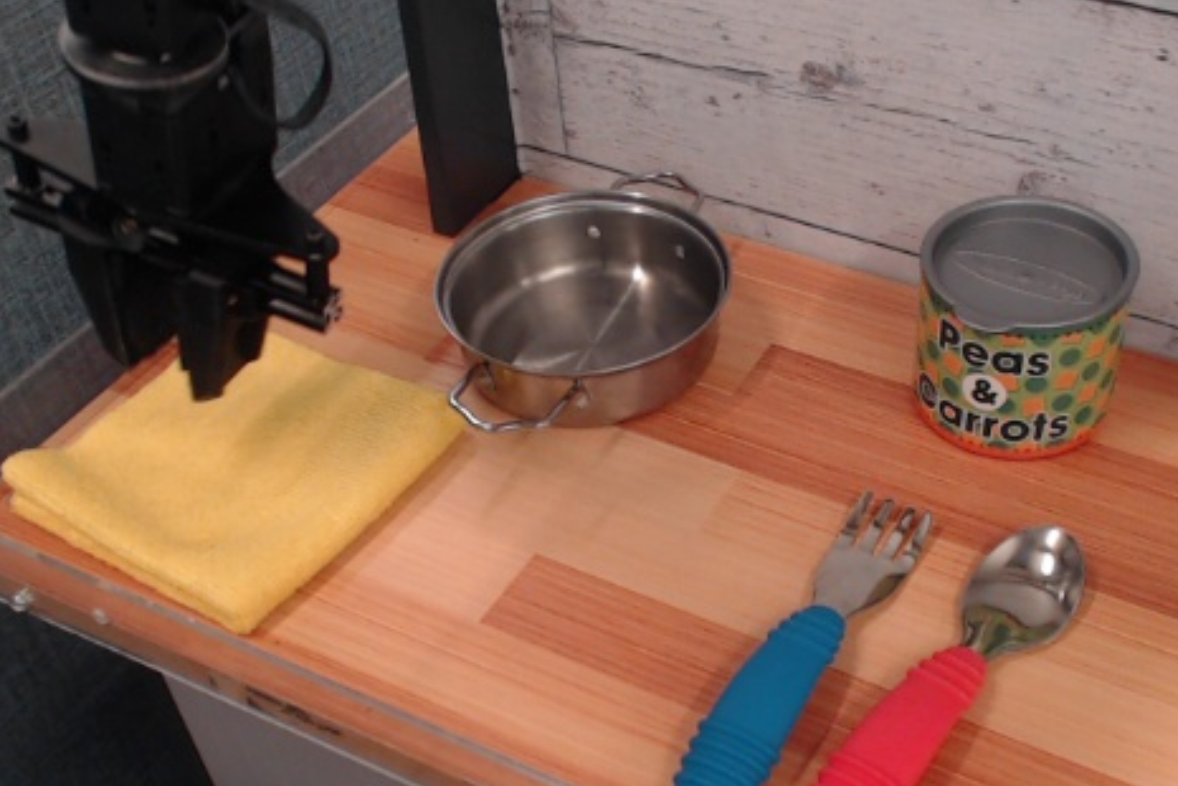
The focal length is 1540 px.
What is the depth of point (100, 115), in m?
0.40
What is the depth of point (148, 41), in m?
0.38
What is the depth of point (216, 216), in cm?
41.6
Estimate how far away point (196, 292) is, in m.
0.42
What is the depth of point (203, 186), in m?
0.41
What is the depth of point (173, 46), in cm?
37.8
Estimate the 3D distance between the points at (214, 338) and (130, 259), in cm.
3.6
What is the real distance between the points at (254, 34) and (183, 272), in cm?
7.1
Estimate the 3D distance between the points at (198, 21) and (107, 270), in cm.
8.4
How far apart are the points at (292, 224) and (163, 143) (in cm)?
3.9
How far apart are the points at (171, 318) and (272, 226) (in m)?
0.08
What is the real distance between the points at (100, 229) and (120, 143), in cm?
3.8
